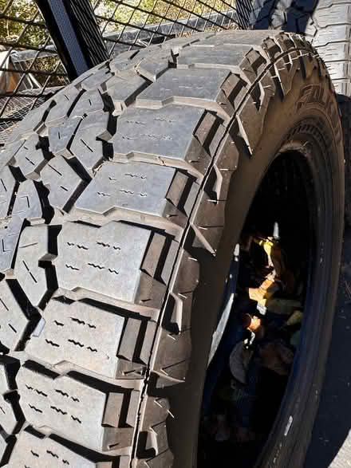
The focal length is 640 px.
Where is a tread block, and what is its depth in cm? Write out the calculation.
Location: (72, 409)
Opposite edges: (16, 380), (131, 438)
Apparent span = √((131 - 16)² + (438 - 380)²) = 129 px
Real span ≈ 6.5 cm
Depth = focal length · real span / apparent span = 640 · 6.5 / 129 = 32.2 cm
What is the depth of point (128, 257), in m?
0.326
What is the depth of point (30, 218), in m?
0.354
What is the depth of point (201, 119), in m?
0.349
